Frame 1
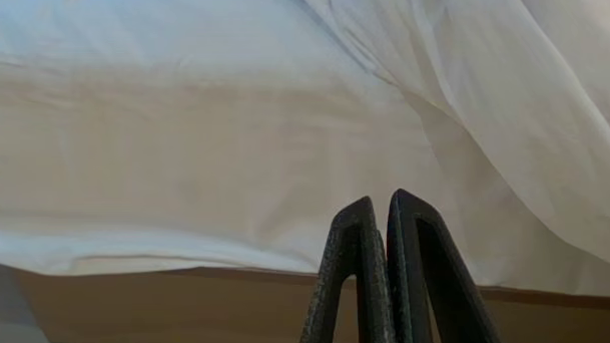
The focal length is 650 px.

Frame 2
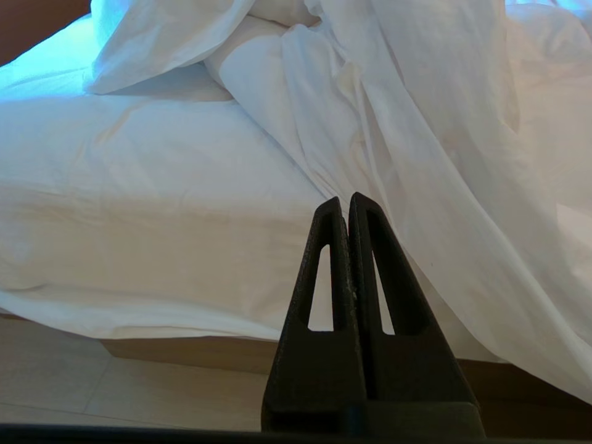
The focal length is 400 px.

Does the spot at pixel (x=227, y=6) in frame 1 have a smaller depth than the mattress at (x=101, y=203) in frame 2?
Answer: no
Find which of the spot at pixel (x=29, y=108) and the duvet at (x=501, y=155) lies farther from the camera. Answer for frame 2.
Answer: spot at pixel (x=29, y=108)
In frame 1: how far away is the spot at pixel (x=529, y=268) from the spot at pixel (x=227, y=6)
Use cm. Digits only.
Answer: 38.3
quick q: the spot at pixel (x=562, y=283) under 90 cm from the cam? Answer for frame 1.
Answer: yes
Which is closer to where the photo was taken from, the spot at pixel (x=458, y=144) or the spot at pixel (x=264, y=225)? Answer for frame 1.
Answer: spot at pixel (x=458, y=144)
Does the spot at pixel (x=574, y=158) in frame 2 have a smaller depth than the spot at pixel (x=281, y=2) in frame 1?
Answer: yes
